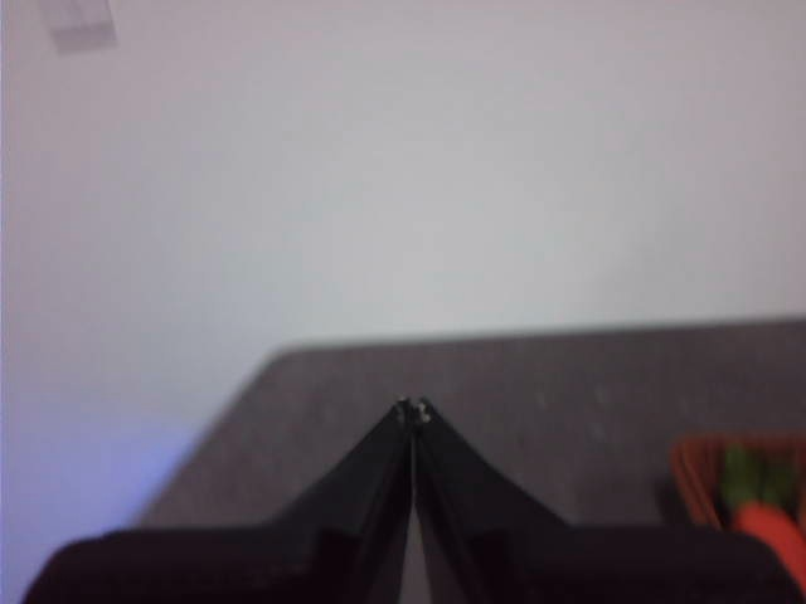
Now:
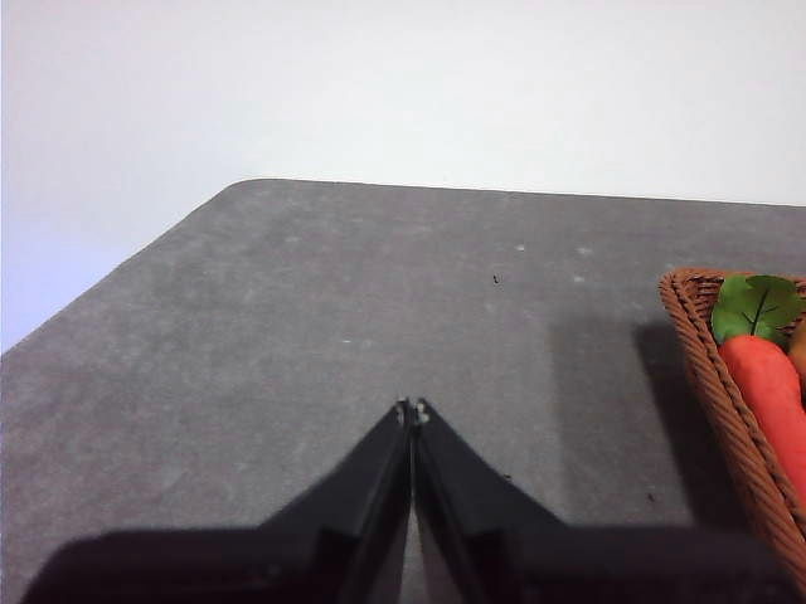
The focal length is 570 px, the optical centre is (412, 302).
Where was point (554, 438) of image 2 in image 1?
out of view
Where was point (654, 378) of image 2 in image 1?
hidden
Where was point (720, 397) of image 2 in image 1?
hidden
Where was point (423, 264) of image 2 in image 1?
hidden
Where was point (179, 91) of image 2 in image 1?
[219, 277]
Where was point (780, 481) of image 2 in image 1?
out of view
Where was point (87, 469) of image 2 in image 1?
out of view
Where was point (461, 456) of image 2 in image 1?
on the gripper
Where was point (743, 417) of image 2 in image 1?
out of view
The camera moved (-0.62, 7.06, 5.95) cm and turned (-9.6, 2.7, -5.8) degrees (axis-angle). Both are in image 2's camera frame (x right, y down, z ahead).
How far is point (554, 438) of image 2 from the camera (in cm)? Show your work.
Match in image 1: out of view, so can't triangulate
Depth by eye ≈ 33.3 cm
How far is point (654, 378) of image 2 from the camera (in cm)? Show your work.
Match in image 1: hidden, so can't triangulate
Depth by eye ≈ 38.8 cm
